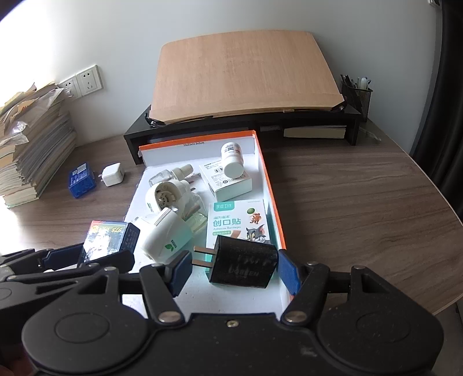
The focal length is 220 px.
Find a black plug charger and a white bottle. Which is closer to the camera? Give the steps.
Black plug charger: at (240, 263), depth ≈ 12.7 cm
White bottle: at (232, 156), depth ≈ 30.0 cm
Comparison: 12.7 < 30.0
Closer to the camera: black plug charger
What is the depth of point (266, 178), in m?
0.272
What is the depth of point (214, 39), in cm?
41.1
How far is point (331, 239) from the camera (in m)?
0.251
